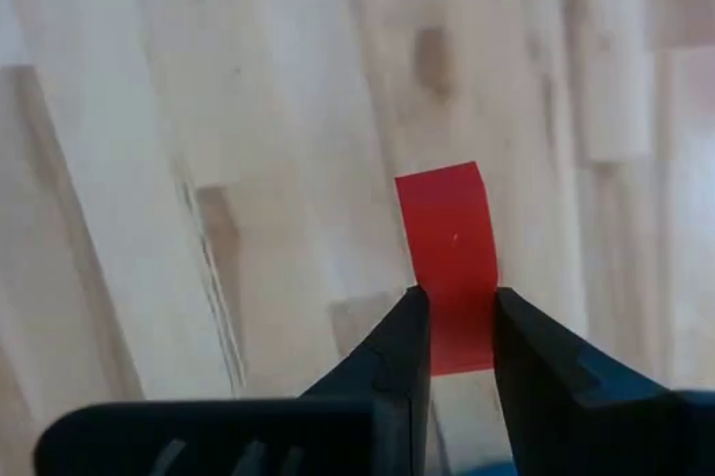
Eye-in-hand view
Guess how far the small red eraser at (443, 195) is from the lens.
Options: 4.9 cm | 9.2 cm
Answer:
9.2 cm
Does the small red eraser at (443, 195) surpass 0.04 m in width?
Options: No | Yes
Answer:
No
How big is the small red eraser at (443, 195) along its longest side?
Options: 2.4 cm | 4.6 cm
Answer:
4.6 cm
